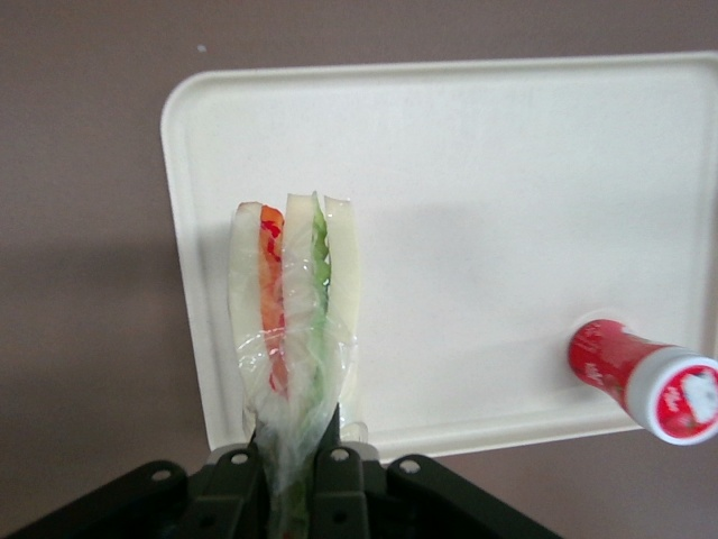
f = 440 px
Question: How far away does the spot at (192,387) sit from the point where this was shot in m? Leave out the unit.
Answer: 0.300

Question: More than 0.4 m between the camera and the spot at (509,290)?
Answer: no

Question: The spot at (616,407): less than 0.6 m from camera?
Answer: yes

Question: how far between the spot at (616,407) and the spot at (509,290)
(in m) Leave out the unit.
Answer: 0.135

